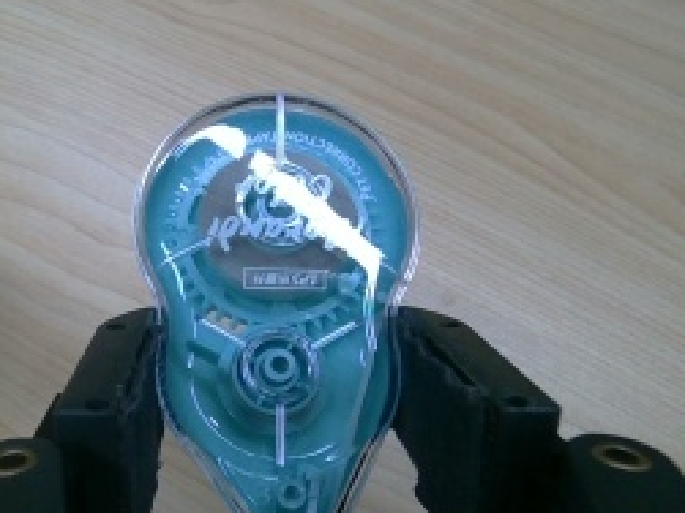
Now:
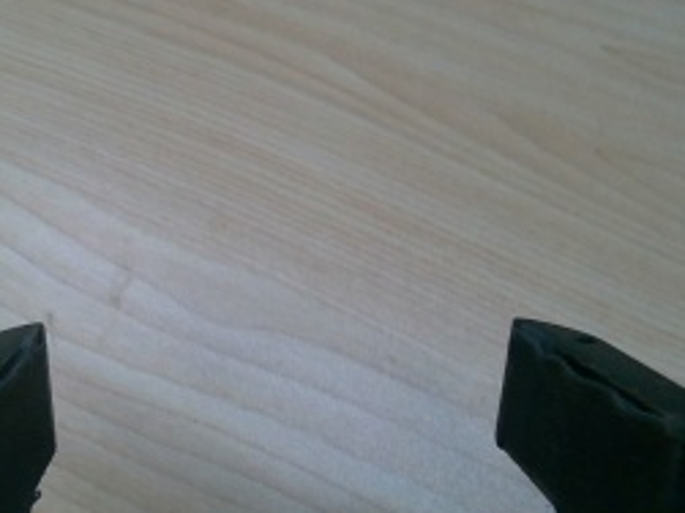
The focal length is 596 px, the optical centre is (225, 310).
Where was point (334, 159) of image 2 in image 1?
[534, 235]
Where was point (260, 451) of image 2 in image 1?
hidden
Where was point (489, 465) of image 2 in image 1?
hidden
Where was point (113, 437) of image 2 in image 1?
[396, 483]
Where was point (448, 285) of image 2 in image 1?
[634, 356]
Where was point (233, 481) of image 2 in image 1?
out of view
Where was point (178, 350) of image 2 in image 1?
hidden
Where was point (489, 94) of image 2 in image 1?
[661, 166]
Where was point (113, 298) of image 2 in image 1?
hidden
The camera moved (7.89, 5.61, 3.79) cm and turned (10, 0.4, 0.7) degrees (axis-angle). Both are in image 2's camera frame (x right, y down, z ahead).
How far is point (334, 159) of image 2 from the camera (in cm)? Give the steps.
Same point in image 1: (534, 235)
Lens distortion: small
Without the rotation = (534, 235) rotated by (-10, -0.4, -0.7) degrees = (526, 336)
Shift in x = 526 - 334 = 192 px
Pixels from centre = 526 - 225 = 301 px
Depth = (focal length * move right - pixels from centre * move ahead) / shift = (596 * 7.89 - 301 * 3.79) / 192 = (4702.44 - 1140.79) / 192 = 3561.65 / 192 = 18.6 cm
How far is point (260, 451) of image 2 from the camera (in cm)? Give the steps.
Same point in image 1: hidden, so can't triangulate
Depth by eye ≈ 13.5 cm
